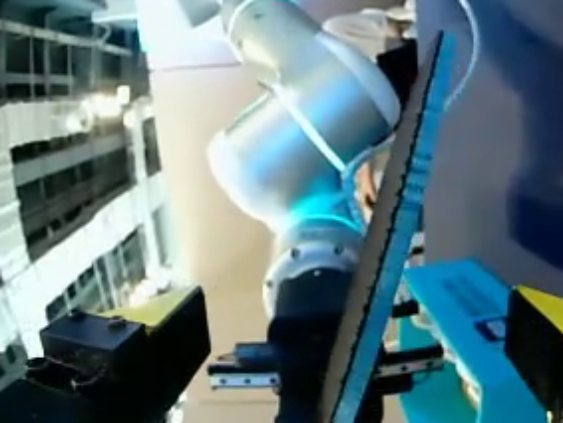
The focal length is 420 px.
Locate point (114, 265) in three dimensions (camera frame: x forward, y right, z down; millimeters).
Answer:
(6570, -2770, 962)

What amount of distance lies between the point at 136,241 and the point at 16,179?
2.763 m

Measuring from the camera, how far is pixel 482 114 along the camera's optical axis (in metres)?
0.602

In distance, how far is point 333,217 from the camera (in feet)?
1.200

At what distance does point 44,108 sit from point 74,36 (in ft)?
4.269

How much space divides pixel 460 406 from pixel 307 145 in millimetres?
642

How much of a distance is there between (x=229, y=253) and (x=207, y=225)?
0.240 m

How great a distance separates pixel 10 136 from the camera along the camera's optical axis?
14.143ft

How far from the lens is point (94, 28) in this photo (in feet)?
18.865

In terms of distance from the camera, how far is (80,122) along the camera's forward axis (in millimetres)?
5731

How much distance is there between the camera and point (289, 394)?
8.57 inches

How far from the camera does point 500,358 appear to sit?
1.297 ft

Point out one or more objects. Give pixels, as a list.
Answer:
- insole [392,247]

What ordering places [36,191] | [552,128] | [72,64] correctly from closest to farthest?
[552,128] < [36,191] < [72,64]

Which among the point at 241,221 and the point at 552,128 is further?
the point at 241,221

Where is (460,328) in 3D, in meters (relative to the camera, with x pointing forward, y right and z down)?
(0.478, 0.214, 0.154)

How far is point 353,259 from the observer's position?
31.3 centimetres

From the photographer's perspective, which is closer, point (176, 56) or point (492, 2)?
point (492, 2)
